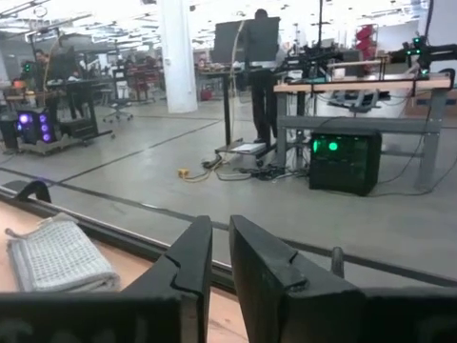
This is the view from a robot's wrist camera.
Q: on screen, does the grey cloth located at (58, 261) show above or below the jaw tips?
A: The grey cloth located at (58, 261) appears below the jaw tips in the 2D image.
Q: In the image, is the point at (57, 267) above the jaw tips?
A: No.
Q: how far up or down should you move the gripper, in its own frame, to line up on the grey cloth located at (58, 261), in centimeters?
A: You'd move 19.0 centimeters down.
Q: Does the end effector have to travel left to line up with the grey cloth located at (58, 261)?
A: yes
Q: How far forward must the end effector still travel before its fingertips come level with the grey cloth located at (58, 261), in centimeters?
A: I'd say 23.4 centimeters.
